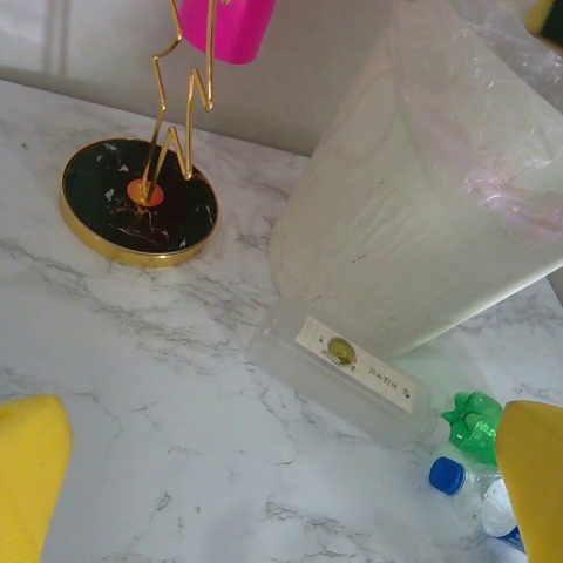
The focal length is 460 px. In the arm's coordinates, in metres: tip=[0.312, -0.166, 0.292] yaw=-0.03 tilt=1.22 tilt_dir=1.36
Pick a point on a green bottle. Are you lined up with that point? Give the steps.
Green bottle: pixel (474, 416)
Going straight down, the gripper lands at: (94, 560)
Error right in the picture ~ 0.316 m
Error up in the picture ~ 0.135 m
Picture right, in the arm's axes = (cos(yaw), sin(yaw)) = (cos(-0.03), sin(-0.03)) = (1.000, -0.030)
Picture up, in the arm's axes = (-sin(yaw), cos(yaw)) = (0.030, 1.000)
Move = error right * picture right + error up * picture up = 0.316 * (1.000, -0.030) + 0.135 * (0.030, 1.000) = (0.320, 0.126) m
Goal = tip + move = (0.312, -0.166) + (0.320, 0.126) = (0.632, -0.040) m
Distance to move = sqrt(0.320**2 + 0.126**2) = 0.344 m
Lined up (within 0.02 m)? 0.344 >= 0.02, so no
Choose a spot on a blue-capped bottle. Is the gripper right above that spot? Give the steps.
Blue-capped bottle: pixel (476, 489)
Going straight down, the gripper lands at: (94, 560)
Error right in the picture ~ 0.348 m
Error up in the picture ~ 0.081 m
Picture right, in the arm's axes = (cos(yaw), sin(yaw)) = (cos(-0.03), sin(-0.03)) = (1.000, -0.030)
Picture up, in the arm's axes = (-sin(yaw), cos(yaw)) = (0.030, 1.000)
Move = error right * picture right + error up * picture up = 0.348 * (1.000, -0.030) + 0.081 * (0.030, 1.000) = (0.350, 0.071) m
Goal = tip + move = (0.312, -0.166) + (0.350, 0.071) = (0.662, -0.095) m
Distance to move = sqrt(0.350**2 + 0.071**2) = 0.357 m
Lined up (within 0.02 m)? 0.357 >= 0.02, so no
